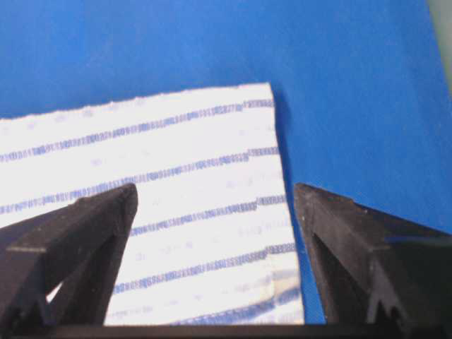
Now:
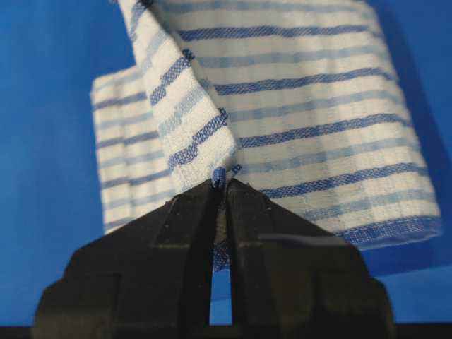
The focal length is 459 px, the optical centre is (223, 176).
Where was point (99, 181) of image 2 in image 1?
out of view
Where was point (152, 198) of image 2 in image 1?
out of view
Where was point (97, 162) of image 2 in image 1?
out of view
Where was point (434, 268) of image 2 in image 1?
out of view
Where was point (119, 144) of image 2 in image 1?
out of view
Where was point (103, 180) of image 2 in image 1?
out of view
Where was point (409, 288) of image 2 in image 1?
out of view
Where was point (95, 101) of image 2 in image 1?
out of view
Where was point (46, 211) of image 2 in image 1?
out of view
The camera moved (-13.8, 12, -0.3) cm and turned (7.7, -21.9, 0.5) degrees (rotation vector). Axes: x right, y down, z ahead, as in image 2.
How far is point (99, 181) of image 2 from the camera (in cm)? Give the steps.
In image 1: out of view, so can't triangulate
Depth by eye ≈ 28.7 cm
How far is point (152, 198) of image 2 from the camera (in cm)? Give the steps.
In image 1: out of view, so can't triangulate
Depth by eye ≈ 26.7 cm
